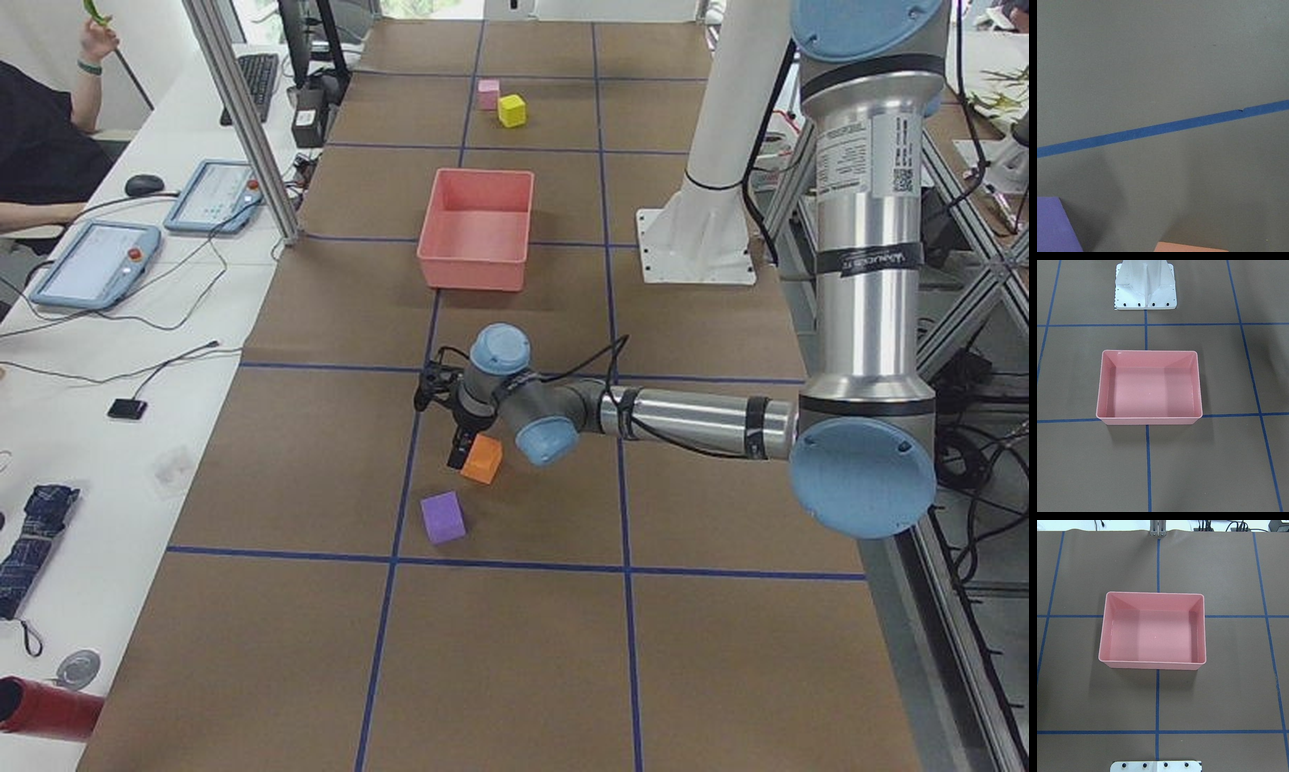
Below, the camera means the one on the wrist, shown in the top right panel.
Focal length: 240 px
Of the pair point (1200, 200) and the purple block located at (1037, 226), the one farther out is point (1200, 200).
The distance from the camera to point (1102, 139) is 24 cm.
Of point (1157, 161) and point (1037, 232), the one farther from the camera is point (1157, 161).
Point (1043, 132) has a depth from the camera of 24 cm.
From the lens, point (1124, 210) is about 22 cm away.
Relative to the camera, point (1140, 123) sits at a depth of 24 cm.
